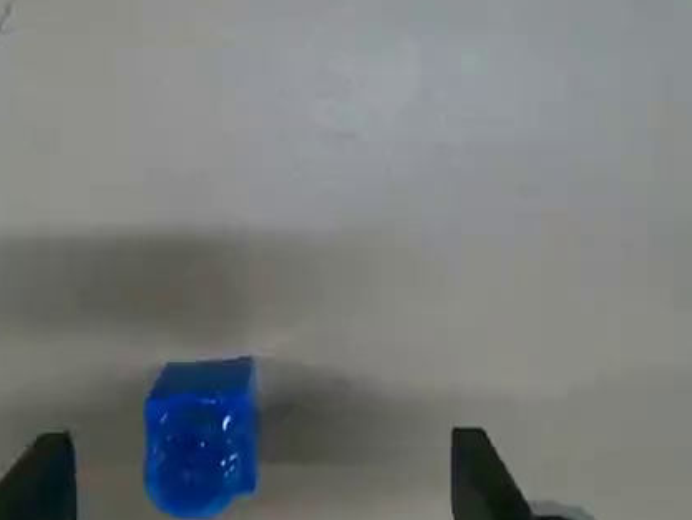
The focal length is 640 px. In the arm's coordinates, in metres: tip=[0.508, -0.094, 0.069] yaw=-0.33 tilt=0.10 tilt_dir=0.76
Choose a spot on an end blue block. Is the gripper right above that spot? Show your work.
End blue block: pixel (199, 411)
Spot straight below the gripper: (271, 368)
Offset right in the image ≈ -0.018 m
Offset up in the image ≈ 0.001 m
Image right, in the arm's axes = (cos(yaw), sin(yaw)) = (cos(-0.33), sin(-0.33)) = (0.946, -0.324)
Image up, in the arm's axes = (-sin(yaw), cos(yaw)) = (0.324, 0.946)
Move = offset right * image right + offset up * image up = -0.018 * (0.946, -0.324) + 0.001 * (0.324, 0.946) = (-0.017, 0.007) m
Target = tip + move = (0.508, -0.094) + (-0.017, 0.007) = (0.491, -0.087) m
Length of the move = sqrt((-0.017)^2 + 0.007^2) = 0.018 m
Lined up (within 0.02 m)? 0.018 < 0.02, so yes
